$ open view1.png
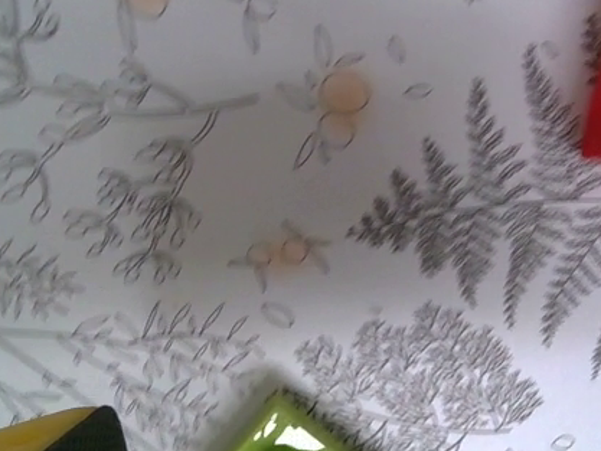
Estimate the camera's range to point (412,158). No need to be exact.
approx. 149 mm

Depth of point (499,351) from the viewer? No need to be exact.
approx. 153 mm

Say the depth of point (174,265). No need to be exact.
approx. 149 mm

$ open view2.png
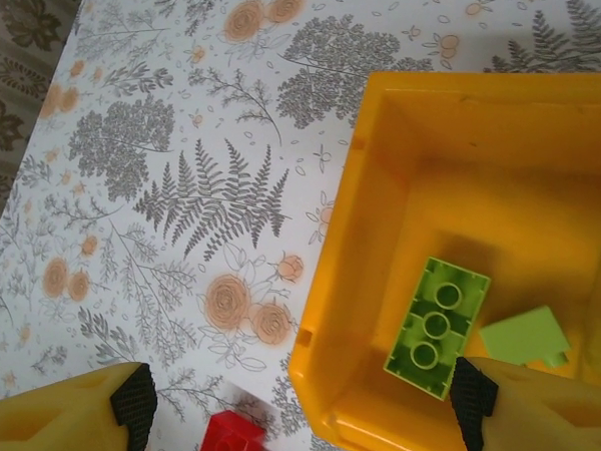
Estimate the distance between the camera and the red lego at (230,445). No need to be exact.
approx. 237 mm

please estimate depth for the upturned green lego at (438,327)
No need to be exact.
approx. 193 mm

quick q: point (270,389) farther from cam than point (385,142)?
yes

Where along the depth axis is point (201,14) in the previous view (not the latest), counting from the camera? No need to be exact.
approx. 145 mm

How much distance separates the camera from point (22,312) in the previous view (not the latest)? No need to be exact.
approx. 149 mm

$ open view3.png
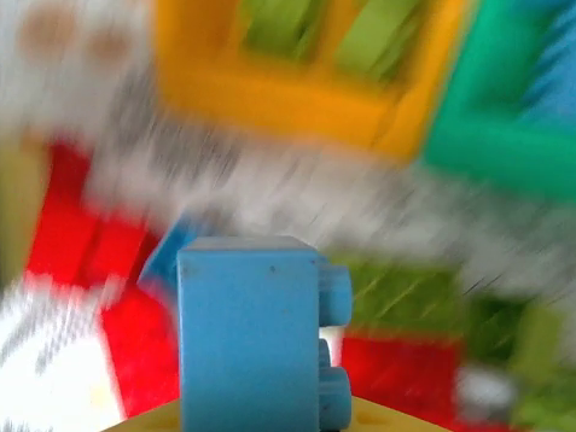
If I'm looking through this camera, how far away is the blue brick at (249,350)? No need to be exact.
approx. 65 mm

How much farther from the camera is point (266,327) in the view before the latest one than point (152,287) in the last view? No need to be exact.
57 mm

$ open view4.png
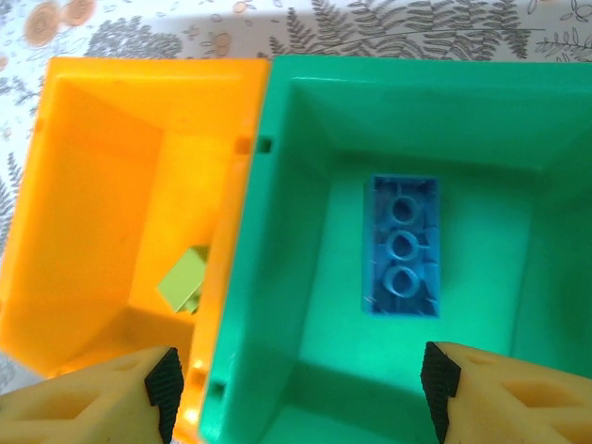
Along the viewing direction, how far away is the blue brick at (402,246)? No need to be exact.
approx. 158 mm

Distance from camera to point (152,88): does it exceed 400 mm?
no

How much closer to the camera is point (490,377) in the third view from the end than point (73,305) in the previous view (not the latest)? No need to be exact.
154 mm

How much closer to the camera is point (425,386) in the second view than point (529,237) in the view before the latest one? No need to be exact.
31 mm

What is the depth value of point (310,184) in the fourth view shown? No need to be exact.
approx. 170 mm

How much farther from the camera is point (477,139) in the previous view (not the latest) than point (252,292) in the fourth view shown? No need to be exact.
59 mm

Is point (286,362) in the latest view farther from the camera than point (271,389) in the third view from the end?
no

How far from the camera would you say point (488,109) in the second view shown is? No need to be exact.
approx. 164 mm

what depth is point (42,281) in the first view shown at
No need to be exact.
approx. 149 mm

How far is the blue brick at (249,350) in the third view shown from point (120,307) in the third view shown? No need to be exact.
approx. 163 mm

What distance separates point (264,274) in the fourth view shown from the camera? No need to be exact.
approx. 137 mm

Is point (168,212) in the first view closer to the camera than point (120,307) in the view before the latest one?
yes

